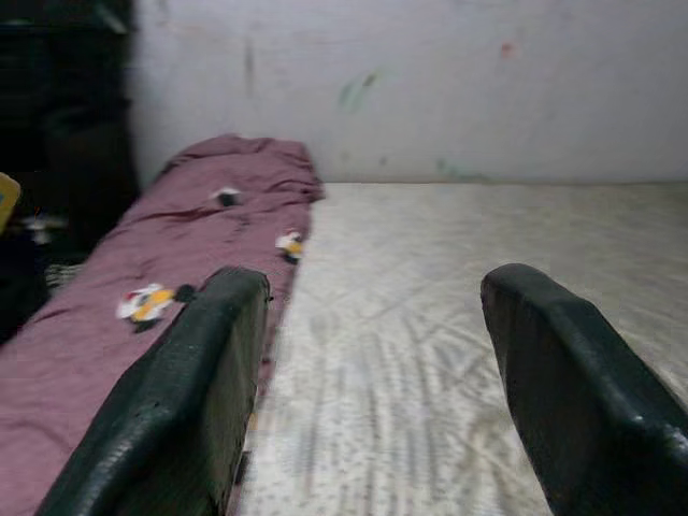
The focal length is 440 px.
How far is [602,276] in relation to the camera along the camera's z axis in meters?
0.855

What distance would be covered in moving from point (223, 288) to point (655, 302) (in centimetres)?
91.5

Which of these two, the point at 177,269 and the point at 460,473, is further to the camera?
the point at 177,269

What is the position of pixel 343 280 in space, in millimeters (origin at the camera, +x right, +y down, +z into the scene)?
(-1, 52, 855)

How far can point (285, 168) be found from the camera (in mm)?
1192

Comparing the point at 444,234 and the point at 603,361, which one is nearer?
the point at 603,361

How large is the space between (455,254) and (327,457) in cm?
55.1

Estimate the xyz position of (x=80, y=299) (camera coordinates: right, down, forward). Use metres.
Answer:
(-0.477, 0.083, 0.787)

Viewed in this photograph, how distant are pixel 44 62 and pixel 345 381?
0.873m

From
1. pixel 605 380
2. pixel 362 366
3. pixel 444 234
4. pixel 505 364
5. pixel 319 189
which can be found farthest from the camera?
pixel 319 189

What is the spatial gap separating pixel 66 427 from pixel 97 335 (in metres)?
0.193

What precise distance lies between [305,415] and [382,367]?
0.137m

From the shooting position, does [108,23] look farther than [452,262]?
Yes

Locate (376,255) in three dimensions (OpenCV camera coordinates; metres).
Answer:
(0.070, 0.004, 0.939)

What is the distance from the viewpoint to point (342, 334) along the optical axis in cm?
70.9

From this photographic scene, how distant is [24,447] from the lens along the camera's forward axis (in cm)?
51.3

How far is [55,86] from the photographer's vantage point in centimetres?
91.1

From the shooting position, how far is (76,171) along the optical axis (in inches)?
41.49

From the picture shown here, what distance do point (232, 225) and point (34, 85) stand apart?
0.480 meters

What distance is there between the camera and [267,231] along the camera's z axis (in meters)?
0.980

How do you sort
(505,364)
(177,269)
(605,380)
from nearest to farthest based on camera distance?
(605,380), (505,364), (177,269)

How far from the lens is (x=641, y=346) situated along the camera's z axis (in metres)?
0.679

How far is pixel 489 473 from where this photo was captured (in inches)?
19.51
